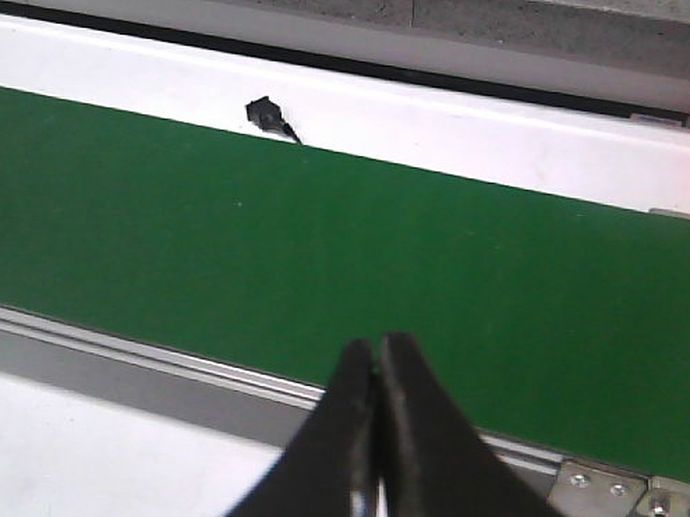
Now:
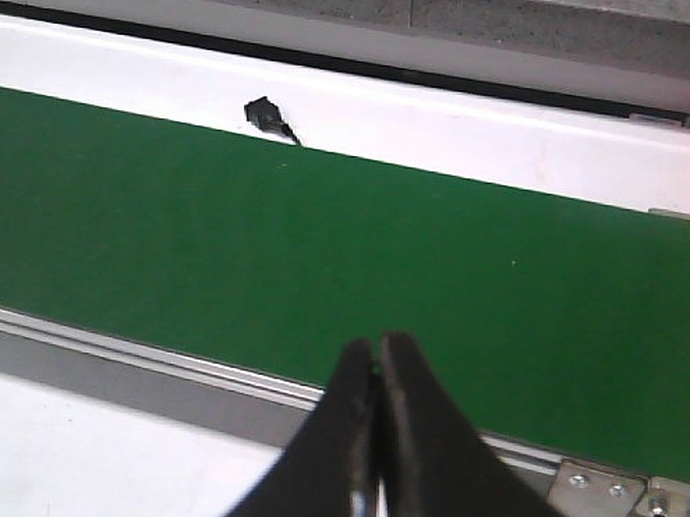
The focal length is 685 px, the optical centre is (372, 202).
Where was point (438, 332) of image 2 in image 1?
[439, 332]
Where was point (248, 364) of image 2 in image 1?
[251, 364]
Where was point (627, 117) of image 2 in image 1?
[628, 117]
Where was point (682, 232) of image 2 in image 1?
[683, 232]
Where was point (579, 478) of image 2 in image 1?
[580, 478]
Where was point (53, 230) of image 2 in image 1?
[56, 230]
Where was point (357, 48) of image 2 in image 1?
[358, 48]
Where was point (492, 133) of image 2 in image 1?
[493, 133]
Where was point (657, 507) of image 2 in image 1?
[658, 507]
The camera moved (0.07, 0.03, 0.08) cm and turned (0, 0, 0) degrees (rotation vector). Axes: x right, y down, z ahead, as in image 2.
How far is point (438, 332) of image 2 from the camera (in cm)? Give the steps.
Same point in image 1: (439, 332)
Lens distortion: small
With the camera's turn undone = (439, 332) rotated by (0, 0, 0) degrees = (439, 332)
Parallax in x = 439 - 438 = 1 px, too small to triangulate
Estimated depth ≈ 31.7 cm
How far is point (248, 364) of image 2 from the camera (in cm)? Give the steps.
Same point in image 1: (251, 364)
Lens distortion: small
With the camera's turn undone = (251, 364) rotated by (0, 0, 0) degrees = (251, 364)
Parallax in x = 251 - 248 = 3 px, too small to triangulate
Estimated depth ≈ 30.5 cm
